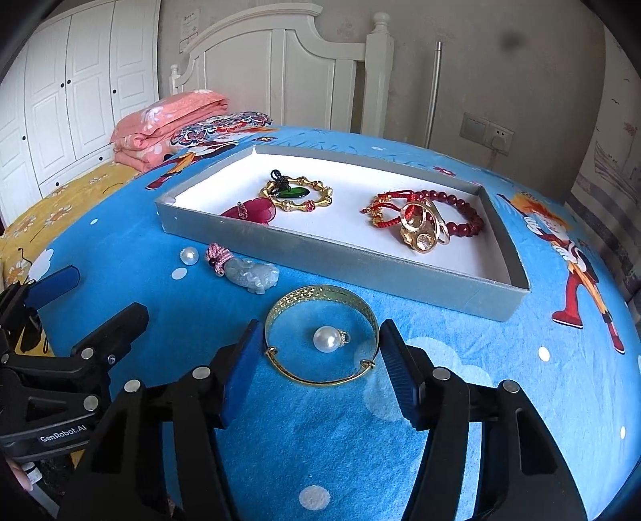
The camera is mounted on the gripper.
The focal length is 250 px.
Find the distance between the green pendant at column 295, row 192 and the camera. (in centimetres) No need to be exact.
About 23cm
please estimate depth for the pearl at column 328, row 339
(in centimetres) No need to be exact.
About 12cm
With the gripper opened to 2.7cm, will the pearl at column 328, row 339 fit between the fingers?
Yes
